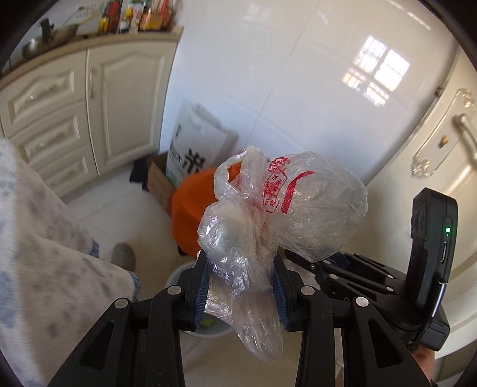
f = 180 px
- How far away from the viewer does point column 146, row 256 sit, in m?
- about 0.739 metres
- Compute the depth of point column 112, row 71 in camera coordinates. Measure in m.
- about 0.440 metres
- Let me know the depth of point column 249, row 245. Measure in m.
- about 0.097 metres
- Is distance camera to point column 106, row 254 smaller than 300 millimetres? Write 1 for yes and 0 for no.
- 0
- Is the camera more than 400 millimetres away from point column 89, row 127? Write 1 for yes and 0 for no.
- 1
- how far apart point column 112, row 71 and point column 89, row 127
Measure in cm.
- about 25.5 centimetres
